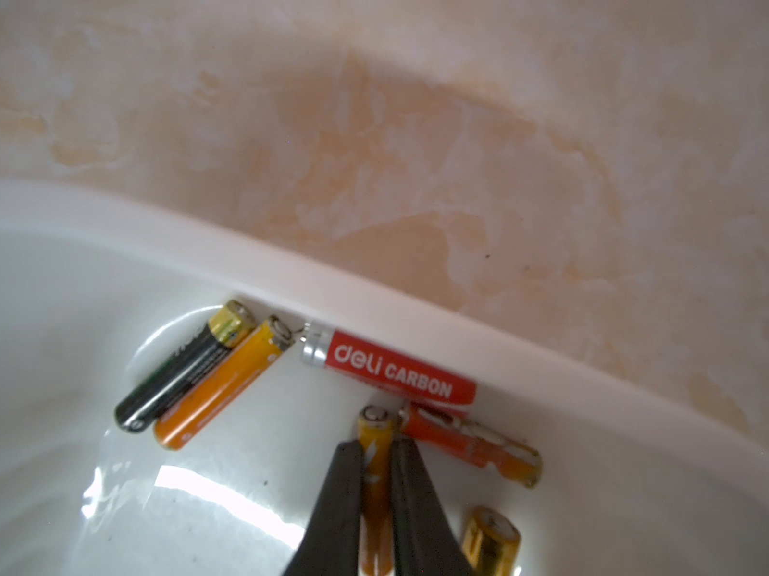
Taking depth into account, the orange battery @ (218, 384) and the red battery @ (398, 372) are 4.8 cm apart.
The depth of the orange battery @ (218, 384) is 8.6 cm.
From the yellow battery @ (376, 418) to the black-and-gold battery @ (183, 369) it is 5.4 cm.
